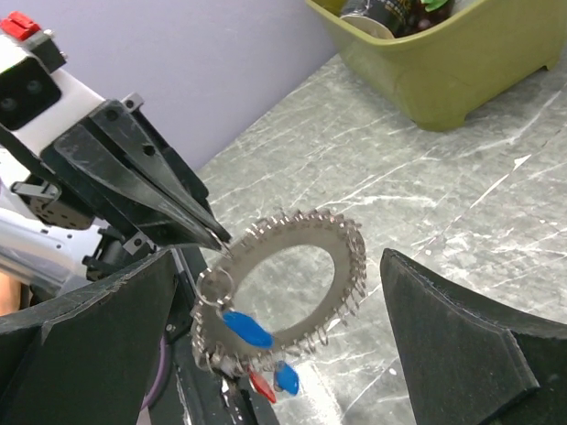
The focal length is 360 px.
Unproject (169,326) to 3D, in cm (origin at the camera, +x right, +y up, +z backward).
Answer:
(-16.9, -17.0, -53.7)

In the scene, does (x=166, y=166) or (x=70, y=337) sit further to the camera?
(x=166, y=166)

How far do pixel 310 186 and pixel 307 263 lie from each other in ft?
0.48

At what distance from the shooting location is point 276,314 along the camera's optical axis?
1.571 feet

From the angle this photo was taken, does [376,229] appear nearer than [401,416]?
No

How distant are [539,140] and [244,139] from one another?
0.54 m

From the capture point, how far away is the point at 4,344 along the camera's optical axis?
6.2 cm

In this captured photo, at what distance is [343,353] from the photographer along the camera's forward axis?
40.3 cm

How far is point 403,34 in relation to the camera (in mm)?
545

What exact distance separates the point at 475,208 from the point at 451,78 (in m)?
0.17

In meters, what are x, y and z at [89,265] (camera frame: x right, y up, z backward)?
(-0.259, -0.070, -0.480)

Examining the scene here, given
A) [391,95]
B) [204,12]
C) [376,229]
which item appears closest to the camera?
[376,229]

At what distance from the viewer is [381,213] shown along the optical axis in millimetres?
490

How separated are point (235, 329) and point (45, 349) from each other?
0.600ft

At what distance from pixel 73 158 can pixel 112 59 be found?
1.727ft

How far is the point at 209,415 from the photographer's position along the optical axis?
1.438ft

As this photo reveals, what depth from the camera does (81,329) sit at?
3.29 inches

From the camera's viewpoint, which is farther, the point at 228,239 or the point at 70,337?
the point at 228,239

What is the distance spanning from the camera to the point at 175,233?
259 mm

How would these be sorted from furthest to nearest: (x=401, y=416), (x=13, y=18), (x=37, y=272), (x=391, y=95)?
(x=37, y=272) → (x=391, y=95) → (x=401, y=416) → (x=13, y=18)

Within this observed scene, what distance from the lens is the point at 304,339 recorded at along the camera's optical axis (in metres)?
0.25

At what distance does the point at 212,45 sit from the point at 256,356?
654 millimetres

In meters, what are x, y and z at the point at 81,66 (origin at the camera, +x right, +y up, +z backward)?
(-0.359, 0.260, -0.640)
